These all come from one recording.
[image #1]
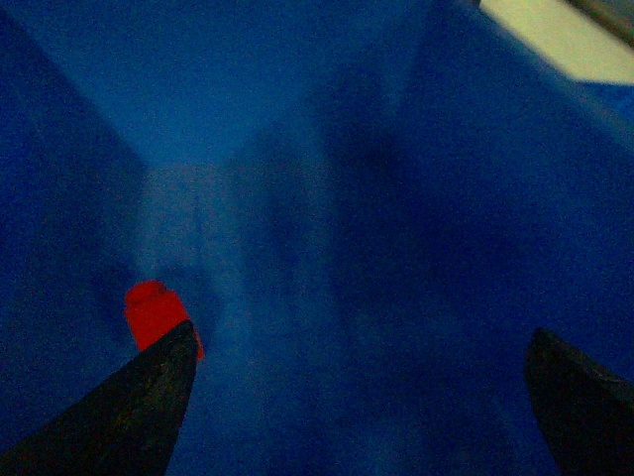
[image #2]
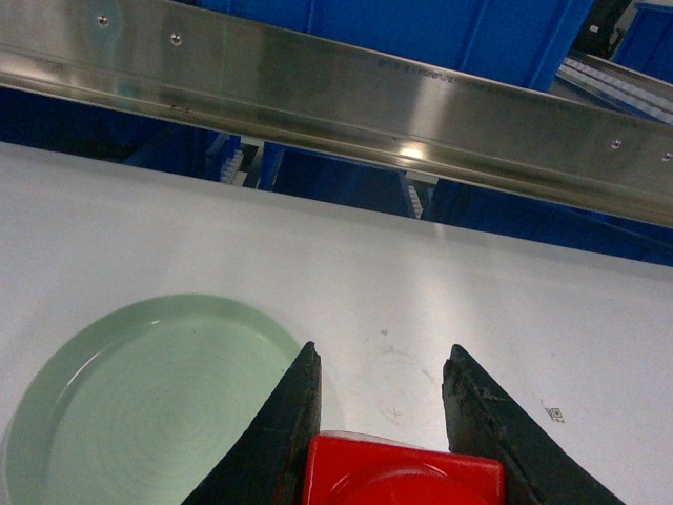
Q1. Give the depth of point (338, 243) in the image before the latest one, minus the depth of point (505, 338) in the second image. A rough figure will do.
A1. -0.06 m

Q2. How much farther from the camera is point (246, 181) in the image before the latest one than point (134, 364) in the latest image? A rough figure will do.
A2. 0.08 m

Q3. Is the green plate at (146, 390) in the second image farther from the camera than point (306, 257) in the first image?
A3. no

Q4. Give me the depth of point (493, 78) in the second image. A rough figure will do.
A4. approximately 0.37 m

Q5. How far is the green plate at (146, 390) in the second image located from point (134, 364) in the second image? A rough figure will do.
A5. approximately 0.02 m

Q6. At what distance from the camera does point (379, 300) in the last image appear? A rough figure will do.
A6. approximately 0.40 m

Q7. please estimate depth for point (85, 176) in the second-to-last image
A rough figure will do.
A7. approximately 0.36 m

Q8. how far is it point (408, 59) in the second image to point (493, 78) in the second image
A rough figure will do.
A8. approximately 0.08 m

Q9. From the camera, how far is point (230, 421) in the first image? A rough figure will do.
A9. approximately 0.24 m

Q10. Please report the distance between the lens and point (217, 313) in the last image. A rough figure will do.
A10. approximately 0.33 m

